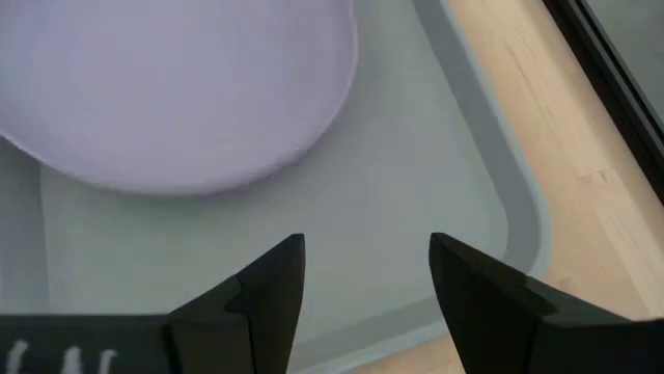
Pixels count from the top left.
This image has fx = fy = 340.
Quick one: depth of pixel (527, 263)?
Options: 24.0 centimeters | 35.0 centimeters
24.0 centimeters
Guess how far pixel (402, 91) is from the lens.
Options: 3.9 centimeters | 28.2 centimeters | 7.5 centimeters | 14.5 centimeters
28.2 centimeters
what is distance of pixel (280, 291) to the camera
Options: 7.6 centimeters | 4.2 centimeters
7.6 centimeters
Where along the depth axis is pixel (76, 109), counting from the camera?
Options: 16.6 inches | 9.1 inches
9.1 inches
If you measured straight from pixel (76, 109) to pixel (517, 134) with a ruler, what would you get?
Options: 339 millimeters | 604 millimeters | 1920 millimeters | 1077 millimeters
339 millimeters
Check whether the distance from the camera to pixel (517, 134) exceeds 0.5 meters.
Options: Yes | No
No
